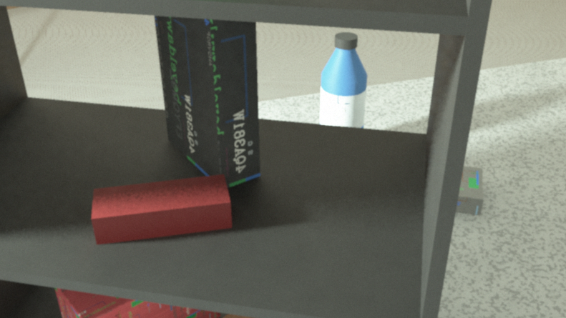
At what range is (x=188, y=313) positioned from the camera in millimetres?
607

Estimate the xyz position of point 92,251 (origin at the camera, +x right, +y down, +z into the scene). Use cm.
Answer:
(-12.9, 6.3, 43.5)

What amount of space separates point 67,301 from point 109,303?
3.8 cm

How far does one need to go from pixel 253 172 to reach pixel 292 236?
80mm

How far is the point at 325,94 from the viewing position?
0.861m

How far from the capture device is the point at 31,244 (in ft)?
1.449

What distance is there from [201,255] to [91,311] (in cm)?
16.5

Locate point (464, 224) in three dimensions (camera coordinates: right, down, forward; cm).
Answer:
(22.2, 7.9, 78.4)

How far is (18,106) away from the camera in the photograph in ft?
2.040

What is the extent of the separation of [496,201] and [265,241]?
475 mm

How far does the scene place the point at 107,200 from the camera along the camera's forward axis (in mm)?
448

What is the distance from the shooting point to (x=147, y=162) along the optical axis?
533mm

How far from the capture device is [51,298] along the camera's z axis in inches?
26.14

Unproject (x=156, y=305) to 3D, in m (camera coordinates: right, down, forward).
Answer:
(-0.114, 0.132, 0.574)

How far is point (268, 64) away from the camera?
9.189 ft

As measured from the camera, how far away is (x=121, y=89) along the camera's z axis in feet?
8.503
